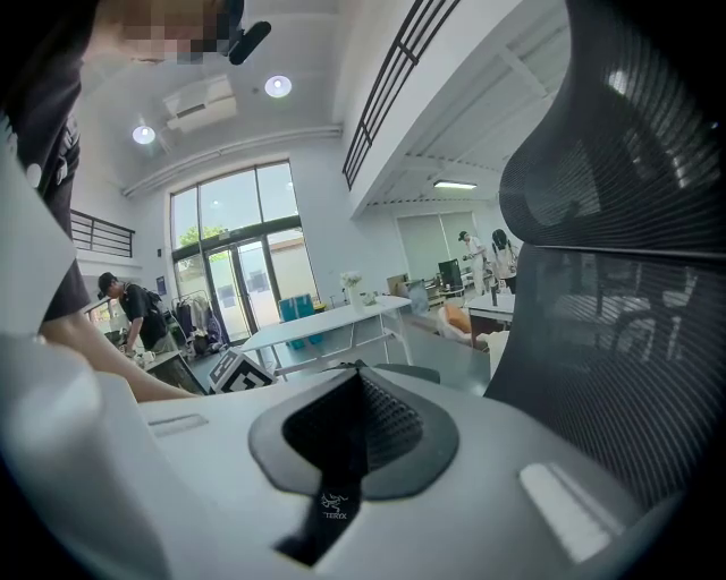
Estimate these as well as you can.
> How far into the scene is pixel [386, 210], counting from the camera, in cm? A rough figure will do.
404
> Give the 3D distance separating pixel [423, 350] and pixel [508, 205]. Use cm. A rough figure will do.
182
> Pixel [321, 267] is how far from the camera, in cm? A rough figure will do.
378
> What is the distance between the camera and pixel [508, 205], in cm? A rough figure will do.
20
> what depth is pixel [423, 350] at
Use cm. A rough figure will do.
174
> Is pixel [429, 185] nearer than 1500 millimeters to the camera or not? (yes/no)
no
